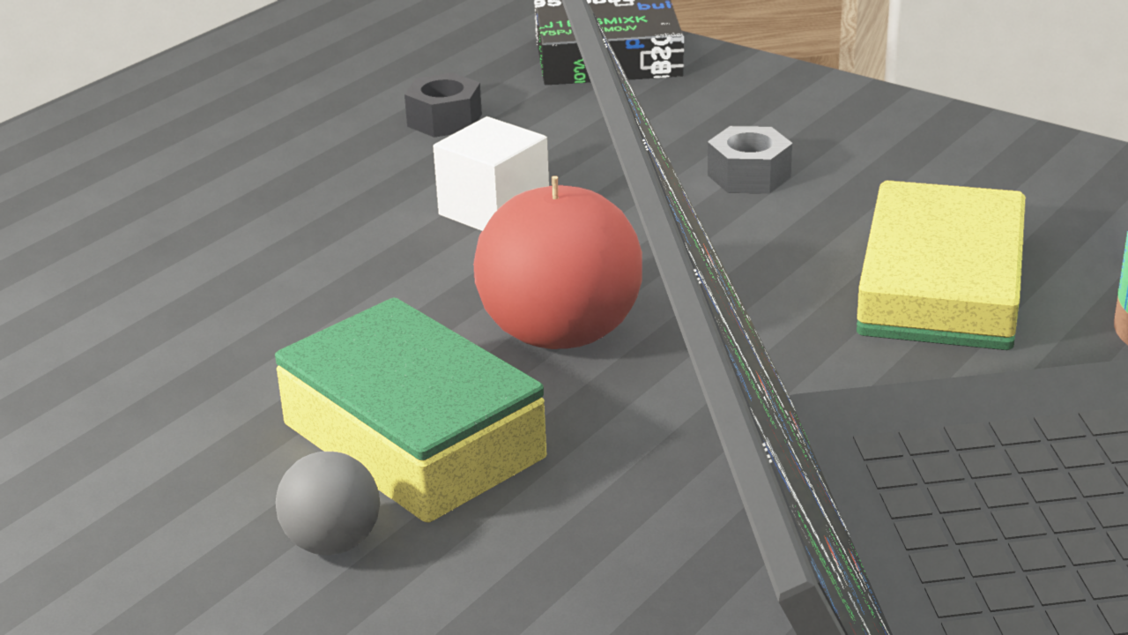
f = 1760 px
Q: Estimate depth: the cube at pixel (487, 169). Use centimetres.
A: 87.6
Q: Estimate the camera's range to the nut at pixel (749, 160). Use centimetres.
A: 91.5
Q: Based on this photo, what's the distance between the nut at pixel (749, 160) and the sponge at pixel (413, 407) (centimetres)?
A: 29.0
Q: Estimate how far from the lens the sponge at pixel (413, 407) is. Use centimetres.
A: 70.1
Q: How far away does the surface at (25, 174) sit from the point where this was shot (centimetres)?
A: 97.3
